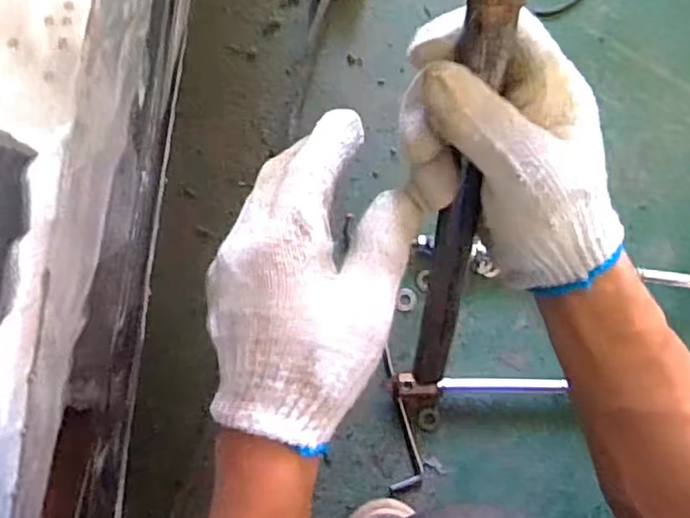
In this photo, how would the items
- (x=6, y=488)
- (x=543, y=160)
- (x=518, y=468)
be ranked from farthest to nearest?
(x=518, y=468), (x=543, y=160), (x=6, y=488)

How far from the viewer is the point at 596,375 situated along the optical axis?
1.146 ft

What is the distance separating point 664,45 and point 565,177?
1.828ft

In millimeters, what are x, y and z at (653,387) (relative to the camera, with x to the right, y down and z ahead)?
(164, 67, 338)

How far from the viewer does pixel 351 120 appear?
1.056ft

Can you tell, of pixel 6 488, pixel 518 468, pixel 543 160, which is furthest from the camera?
pixel 518 468

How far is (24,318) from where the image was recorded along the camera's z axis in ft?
0.510

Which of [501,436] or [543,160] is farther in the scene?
[501,436]

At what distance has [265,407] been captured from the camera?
0.286 metres

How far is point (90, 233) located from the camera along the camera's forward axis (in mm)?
182

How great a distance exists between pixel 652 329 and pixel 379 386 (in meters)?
0.403

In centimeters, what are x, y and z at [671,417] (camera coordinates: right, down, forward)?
(17.5, 8.4, 34.0)

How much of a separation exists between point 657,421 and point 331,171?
0.220 m

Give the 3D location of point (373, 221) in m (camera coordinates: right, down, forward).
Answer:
(0.015, -0.018, 0.311)

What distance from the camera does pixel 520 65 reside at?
0.285 metres

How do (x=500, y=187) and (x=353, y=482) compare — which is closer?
(x=500, y=187)

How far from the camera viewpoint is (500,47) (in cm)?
27.4

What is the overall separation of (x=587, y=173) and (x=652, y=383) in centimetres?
12.4

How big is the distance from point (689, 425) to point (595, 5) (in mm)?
557

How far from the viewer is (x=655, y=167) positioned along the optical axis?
0.723 m

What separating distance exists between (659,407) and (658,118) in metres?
0.494

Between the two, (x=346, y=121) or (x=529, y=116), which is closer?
(x=529, y=116)

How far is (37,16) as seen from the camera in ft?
0.486
